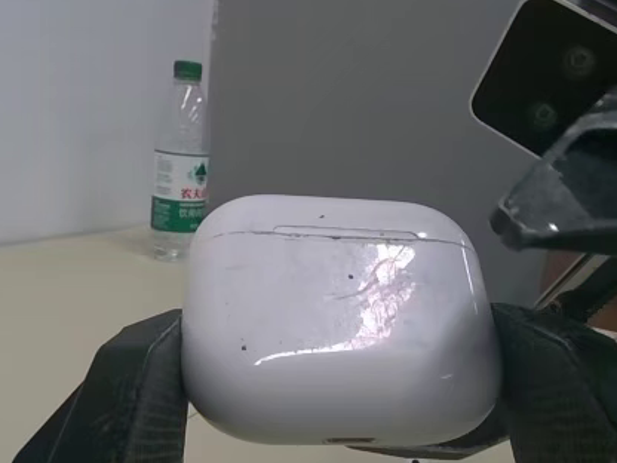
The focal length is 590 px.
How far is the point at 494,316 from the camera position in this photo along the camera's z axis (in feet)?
0.32

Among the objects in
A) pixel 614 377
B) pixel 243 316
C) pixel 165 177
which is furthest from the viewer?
pixel 165 177

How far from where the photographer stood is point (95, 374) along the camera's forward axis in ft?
0.24

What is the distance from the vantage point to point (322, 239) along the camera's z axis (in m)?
0.10

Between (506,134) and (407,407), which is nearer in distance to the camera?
(407,407)

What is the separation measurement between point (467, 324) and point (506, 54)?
0.09 meters

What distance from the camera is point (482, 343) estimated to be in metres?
0.09

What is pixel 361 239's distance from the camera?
10.0cm

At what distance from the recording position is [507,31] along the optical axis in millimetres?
153

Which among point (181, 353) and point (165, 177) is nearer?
point (181, 353)

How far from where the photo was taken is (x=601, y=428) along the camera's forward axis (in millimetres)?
63

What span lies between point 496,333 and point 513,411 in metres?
0.01

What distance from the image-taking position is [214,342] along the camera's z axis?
0.283ft

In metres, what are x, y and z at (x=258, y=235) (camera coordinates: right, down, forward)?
(-0.008, 0.001, 0.100)

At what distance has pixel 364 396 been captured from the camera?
0.09m

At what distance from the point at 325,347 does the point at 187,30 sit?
33.74 inches

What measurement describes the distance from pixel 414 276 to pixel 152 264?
60.2 cm

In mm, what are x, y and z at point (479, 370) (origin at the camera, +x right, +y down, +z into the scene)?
(27, 22, 90)

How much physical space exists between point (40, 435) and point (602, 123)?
0.251 feet

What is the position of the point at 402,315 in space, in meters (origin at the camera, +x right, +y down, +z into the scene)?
(0.015, 0.013, 0.091)

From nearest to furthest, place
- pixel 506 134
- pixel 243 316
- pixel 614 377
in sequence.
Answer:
pixel 614 377, pixel 243 316, pixel 506 134
